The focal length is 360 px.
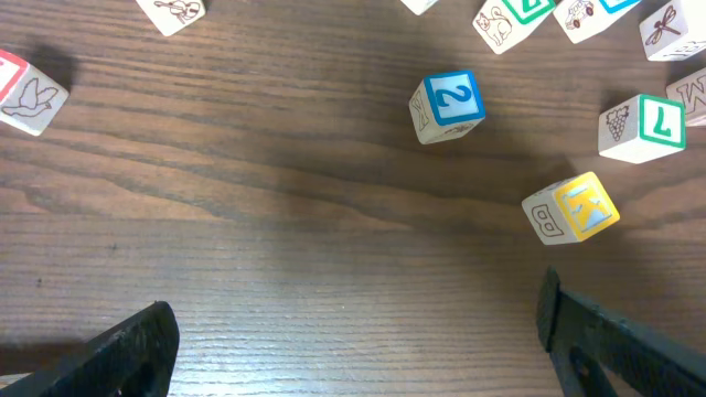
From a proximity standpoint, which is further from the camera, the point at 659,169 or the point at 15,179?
the point at 659,169

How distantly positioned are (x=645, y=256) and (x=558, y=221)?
0.08 m

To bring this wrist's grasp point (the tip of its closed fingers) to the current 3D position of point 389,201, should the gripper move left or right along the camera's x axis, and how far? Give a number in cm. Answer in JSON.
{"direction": "right", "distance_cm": 2.4}

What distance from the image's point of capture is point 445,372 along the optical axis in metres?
0.20

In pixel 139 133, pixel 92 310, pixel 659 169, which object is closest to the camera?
pixel 92 310

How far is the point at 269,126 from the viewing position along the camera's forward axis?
21.1 centimetres

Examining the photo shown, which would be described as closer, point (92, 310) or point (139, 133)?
point (92, 310)

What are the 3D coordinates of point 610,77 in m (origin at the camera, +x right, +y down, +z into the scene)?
(0.181, -0.082, 0.245)

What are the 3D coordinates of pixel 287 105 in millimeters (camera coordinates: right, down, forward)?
(-37, -55, 215)

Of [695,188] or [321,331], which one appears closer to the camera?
[321,331]

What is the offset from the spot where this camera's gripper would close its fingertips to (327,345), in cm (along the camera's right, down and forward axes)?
(-1.2, 4.5, 9.7)

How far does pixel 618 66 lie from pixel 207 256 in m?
0.30

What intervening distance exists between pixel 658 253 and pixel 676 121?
81 millimetres

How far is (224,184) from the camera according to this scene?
202 millimetres

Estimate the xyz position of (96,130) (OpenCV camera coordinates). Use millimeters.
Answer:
(-142, -37, 199)

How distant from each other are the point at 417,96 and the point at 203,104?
125mm

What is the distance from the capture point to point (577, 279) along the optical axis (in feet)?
0.70

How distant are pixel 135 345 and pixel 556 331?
0.10 m

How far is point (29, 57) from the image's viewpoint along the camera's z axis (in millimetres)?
203

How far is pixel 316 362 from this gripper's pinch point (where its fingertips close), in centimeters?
11.0

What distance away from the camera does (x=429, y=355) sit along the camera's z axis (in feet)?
0.65

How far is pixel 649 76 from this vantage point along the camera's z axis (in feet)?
0.82

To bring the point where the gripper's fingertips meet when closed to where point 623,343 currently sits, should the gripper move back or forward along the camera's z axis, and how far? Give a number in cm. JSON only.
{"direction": "back", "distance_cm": 2.8}

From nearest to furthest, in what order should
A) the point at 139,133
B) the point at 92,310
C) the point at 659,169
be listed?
the point at 92,310
the point at 139,133
the point at 659,169

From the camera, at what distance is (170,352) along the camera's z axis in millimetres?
91

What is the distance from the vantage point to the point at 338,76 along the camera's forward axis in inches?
8.76

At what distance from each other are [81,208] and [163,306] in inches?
5.55
